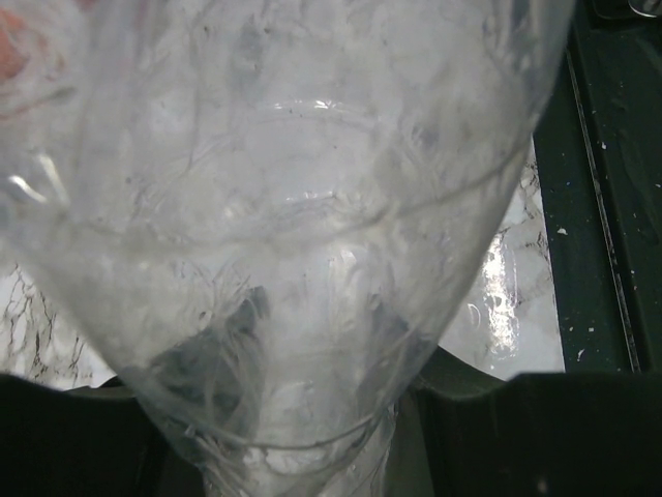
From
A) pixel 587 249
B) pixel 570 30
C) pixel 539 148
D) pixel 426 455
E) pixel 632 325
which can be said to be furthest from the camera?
pixel 570 30

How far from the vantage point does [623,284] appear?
8.45 inches

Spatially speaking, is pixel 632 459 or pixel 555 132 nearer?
pixel 632 459

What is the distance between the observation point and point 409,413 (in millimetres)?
76

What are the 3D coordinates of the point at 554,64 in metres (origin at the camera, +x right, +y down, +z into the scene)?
(0.153, -0.131, 0.278)

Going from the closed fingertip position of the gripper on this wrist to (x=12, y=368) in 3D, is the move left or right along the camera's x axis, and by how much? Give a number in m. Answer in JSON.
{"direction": "left", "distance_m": 0.188}

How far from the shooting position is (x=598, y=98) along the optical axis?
0.257 meters

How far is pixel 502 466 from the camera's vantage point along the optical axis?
0.043m

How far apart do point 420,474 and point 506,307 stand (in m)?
0.163

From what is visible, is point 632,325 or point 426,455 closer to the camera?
point 426,455

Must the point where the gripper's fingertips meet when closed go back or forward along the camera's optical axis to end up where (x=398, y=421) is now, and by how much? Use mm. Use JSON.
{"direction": "back", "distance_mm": 62}

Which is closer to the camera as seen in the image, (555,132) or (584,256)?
(584,256)

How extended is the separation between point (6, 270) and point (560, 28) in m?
0.421

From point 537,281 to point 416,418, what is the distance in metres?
0.176

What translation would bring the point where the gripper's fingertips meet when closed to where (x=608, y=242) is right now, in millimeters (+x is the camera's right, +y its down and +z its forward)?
(162, -25, 77)

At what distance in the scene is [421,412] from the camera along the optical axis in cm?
6.4

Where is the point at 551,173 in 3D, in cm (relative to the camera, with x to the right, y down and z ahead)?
(13.3, -4.9, 24.5)

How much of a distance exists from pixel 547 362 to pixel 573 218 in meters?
0.089

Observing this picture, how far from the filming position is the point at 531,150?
0.827 feet

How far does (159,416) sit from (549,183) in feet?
0.819

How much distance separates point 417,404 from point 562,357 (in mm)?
168

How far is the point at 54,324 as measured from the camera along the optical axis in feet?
0.820

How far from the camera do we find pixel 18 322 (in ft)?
0.836

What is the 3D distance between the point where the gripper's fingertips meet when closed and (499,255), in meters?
0.126

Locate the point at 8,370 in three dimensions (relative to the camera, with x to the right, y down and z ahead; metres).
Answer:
(-0.197, 0.071, 0.243)

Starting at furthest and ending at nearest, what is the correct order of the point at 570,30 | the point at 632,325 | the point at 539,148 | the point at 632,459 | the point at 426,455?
the point at 570,30
the point at 539,148
the point at 632,325
the point at 426,455
the point at 632,459

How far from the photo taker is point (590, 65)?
268mm
